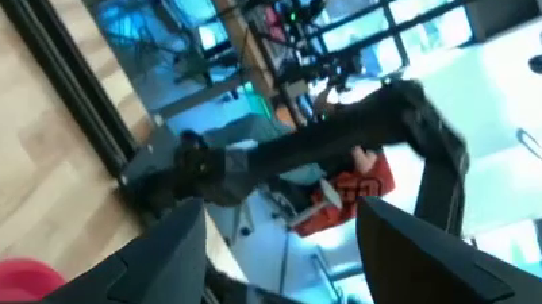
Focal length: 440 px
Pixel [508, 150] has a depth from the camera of 4.90 m.
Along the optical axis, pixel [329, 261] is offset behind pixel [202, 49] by 1.74 m.
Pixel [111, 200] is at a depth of 0.59 m.
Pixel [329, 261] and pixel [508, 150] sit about 2.29 m from each other.
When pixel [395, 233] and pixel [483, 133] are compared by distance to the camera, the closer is pixel [395, 233].
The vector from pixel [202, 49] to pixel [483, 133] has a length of 3.39 m.
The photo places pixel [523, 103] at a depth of 4.80 m.
